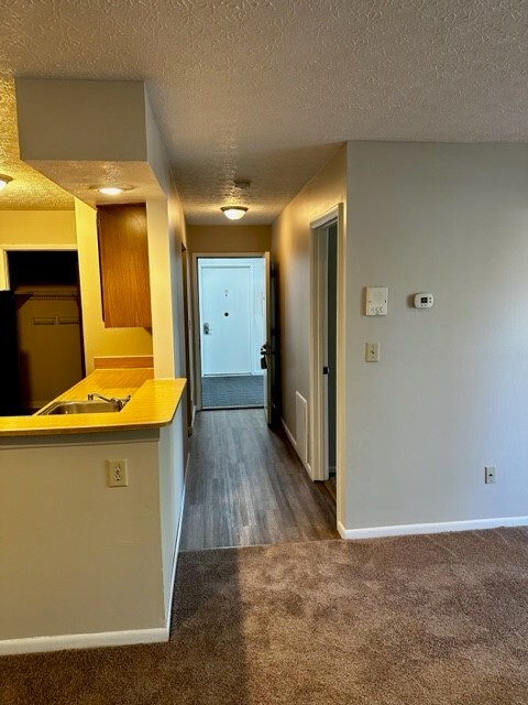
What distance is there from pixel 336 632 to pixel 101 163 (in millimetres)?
2248

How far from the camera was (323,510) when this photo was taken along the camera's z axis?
3258 mm

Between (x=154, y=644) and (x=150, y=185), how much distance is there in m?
2.13

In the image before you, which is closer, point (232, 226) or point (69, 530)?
point (69, 530)

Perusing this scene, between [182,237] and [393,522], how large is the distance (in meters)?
2.92

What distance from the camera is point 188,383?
496cm

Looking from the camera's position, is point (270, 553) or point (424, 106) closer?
point (424, 106)

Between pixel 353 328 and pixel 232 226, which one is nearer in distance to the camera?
pixel 353 328

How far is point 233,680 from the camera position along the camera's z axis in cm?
182

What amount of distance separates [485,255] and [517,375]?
0.77 meters

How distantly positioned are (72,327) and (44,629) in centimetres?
479

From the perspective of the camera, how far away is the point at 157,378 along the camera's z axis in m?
3.01

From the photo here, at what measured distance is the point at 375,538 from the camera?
9.37 ft

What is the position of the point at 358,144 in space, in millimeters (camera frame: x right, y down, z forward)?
(523, -1154, 2598)

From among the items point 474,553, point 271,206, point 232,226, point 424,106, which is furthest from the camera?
point 232,226

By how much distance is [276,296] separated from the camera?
18.2 feet

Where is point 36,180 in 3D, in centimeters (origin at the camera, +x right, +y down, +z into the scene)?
(-163, -123, 334)

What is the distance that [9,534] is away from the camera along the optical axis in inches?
76.1

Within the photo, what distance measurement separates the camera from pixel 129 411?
212 centimetres

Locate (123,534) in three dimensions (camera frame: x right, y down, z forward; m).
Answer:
(-0.60, 0.78, 1.99)

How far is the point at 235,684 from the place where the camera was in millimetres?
1799

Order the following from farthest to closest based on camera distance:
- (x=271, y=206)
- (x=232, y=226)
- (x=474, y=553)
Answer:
(x=232, y=226) → (x=271, y=206) → (x=474, y=553)

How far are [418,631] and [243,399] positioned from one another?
492 cm
